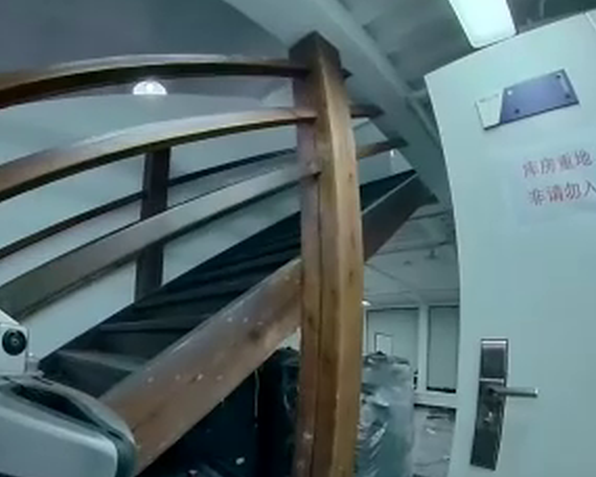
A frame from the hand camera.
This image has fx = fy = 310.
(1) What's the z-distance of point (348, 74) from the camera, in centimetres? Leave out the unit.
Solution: 154.9
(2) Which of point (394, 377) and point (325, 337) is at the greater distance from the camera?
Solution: point (394, 377)
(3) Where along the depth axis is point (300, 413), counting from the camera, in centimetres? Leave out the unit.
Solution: 95.1
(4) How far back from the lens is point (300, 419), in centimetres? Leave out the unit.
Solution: 94.2
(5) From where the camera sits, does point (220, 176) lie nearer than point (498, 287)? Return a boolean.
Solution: False
